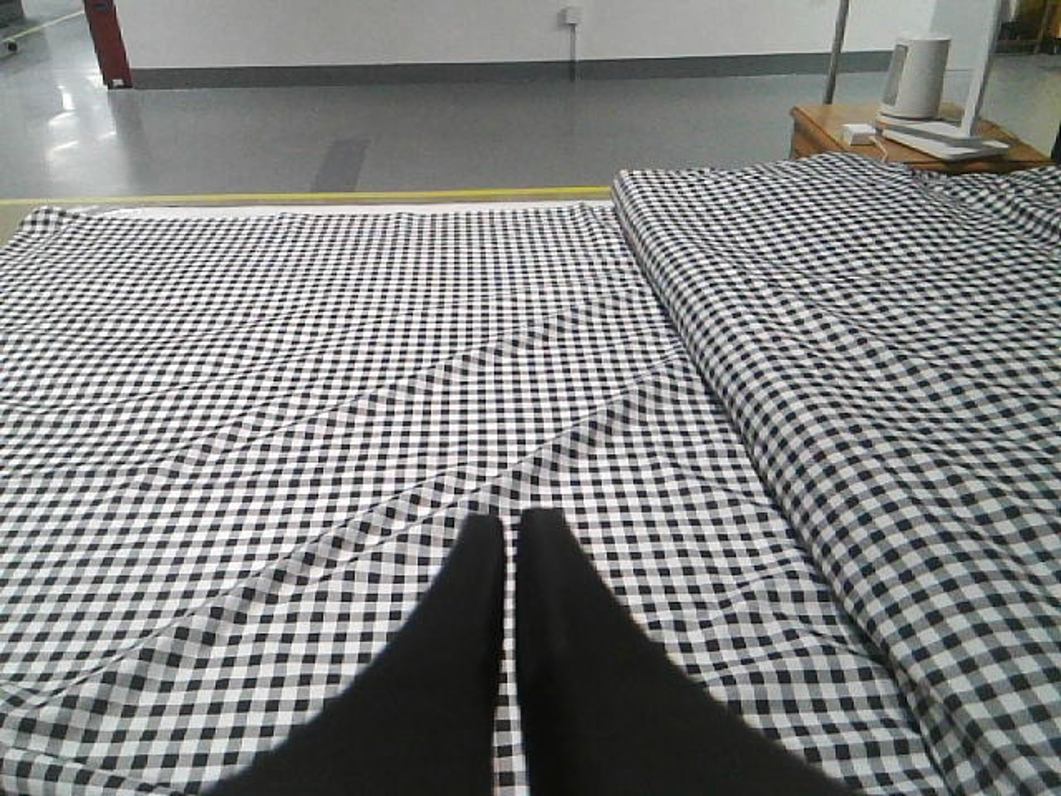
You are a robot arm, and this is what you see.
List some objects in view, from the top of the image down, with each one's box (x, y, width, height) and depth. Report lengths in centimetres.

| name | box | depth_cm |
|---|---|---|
| white cylindrical container | [880, 33, 72, 86] | 180.4 |
| black white checkered tablecloth | [615, 156, 446, 638] | 84.7 |
| black white checkered tablecloth | [0, 207, 943, 587] | 84.3 |

